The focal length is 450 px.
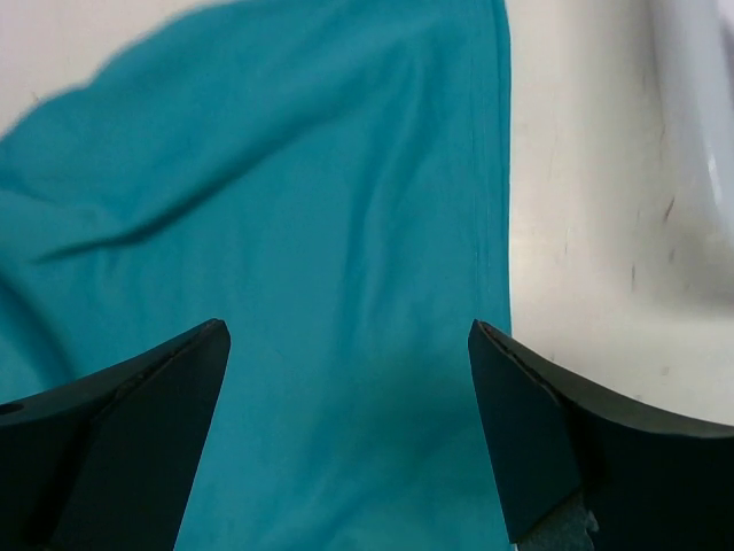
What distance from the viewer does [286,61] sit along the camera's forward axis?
30.0 cm

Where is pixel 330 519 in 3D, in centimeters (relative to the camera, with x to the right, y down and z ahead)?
(-2.3, 14.9, 28.1)

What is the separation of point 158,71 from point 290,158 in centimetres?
12.0

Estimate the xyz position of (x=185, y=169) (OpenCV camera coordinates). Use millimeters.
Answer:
(-125, -78, 307)

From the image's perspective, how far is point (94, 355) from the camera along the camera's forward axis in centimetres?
31.3

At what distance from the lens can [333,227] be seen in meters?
0.291

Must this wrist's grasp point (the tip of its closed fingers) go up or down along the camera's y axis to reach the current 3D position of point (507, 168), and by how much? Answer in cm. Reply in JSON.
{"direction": "up", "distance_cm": 8.7}

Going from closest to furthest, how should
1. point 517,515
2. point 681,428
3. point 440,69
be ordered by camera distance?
point 681,428
point 517,515
point 440,69

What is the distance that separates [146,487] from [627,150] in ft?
0.957

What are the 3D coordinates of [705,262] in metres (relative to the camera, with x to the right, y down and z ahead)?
(0.195, -0.012, 0.256)

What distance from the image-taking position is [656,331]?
0.258 m

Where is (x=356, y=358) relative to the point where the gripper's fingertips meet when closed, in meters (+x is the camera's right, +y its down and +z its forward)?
(-0.001, 0.032, 0.135)

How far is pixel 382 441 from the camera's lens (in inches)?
10.98

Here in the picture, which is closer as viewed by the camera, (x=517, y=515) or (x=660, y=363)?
(x=517, y=515)

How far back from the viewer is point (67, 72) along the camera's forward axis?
12.97 inches

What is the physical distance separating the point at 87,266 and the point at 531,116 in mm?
316

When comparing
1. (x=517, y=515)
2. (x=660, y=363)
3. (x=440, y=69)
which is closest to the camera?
(x=517, y=515)

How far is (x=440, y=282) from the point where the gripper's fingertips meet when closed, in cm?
14.0

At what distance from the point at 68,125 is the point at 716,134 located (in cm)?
41.8

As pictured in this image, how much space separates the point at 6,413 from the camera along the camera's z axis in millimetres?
73

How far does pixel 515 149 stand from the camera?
276 mm

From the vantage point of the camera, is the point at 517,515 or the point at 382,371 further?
the point at 382,371

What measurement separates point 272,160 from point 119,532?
24.9 centimetres

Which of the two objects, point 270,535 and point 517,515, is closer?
point 517,515

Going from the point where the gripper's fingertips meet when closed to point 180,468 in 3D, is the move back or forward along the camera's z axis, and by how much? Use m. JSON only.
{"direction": "back", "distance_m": 0.037}

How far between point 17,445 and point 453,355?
23.8 cm

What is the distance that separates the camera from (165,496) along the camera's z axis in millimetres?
105
